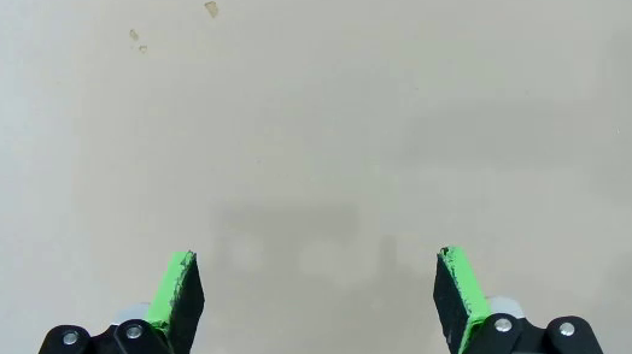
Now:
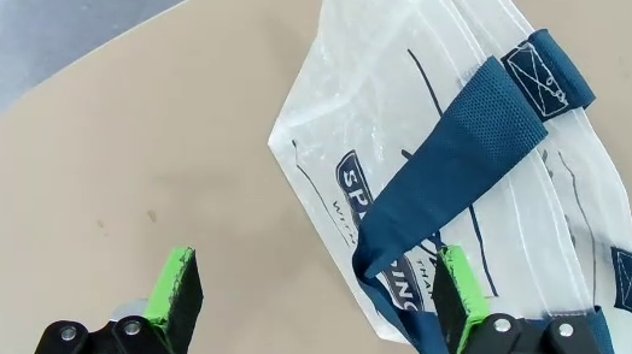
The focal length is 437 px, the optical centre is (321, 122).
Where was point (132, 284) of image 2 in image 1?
[175, 115]
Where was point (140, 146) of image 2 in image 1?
out of view
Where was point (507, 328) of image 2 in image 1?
on the gripper
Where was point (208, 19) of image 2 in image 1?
out of view
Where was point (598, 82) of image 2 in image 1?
out of view
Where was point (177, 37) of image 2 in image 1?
out of view
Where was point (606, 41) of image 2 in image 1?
out of view
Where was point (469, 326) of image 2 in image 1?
on the gripper
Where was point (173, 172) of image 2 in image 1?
out of view
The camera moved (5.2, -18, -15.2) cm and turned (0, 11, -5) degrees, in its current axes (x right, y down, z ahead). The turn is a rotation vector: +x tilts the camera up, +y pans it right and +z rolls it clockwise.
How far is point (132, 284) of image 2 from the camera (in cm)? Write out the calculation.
Same point in image 1: (175, 115)
Lens distortion: too large to triangulate
Depth: about 39.7 cm
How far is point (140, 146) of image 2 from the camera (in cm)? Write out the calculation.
Same point in image 1: out of view, so can't triangulate
Depth: about 42.0 cm
